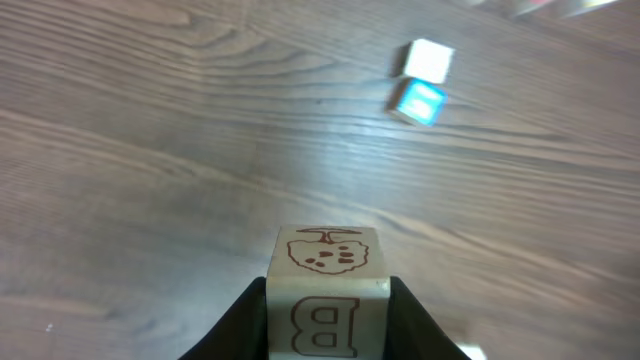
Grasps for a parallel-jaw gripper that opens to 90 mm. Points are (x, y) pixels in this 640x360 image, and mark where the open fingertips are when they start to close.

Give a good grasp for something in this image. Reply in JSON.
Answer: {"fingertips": [[384, 82], [445, 91]]}

